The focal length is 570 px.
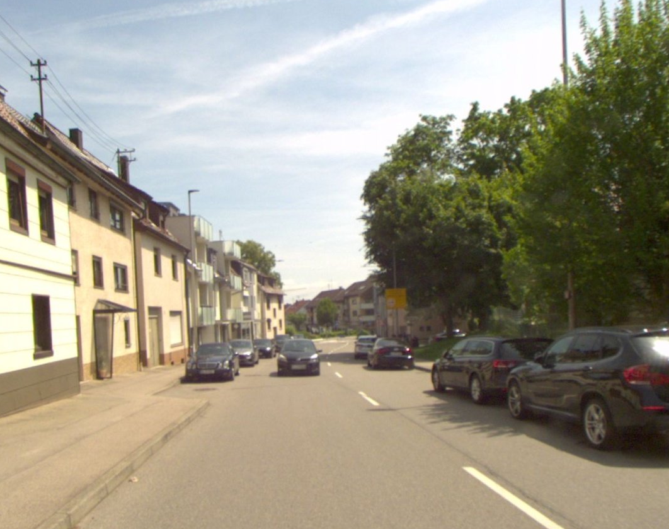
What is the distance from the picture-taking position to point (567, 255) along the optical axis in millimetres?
13465

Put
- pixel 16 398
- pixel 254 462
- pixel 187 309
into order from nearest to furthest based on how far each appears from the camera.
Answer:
pixel 254 462 → pixel 16 398 → pixel 187 309

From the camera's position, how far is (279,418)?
38.3ft

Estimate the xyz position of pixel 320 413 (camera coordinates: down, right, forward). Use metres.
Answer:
(3.26, -0.35, 12.20)

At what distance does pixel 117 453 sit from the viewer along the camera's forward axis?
732 centimetres

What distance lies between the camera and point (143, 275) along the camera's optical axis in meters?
24.9

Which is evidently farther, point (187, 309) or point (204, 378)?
point (187, 309)

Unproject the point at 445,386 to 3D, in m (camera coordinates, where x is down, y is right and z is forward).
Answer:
(3.07, 2.65, 14.28)

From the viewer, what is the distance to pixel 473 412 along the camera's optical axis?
12.1 metres

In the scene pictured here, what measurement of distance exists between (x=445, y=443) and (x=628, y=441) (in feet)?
9.04

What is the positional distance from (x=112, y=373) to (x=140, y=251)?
6891 millimetres

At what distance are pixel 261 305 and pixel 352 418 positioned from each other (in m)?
54.6

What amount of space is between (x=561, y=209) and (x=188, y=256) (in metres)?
23.8

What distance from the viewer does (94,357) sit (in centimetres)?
1787

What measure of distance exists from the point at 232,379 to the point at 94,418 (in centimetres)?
967

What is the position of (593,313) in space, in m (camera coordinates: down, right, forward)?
(1.23, 5.97, 14.20)

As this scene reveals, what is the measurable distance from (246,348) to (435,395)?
634 inches

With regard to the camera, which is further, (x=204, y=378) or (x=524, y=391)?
(x=204, y=378)

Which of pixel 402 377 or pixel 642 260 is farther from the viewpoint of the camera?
pixel 402 377

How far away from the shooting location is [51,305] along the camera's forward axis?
1190 centimetres

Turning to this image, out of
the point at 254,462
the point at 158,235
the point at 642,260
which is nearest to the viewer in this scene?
the point at 254,462

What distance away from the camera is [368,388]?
1778 centimetres

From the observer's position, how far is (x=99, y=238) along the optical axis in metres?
19.5
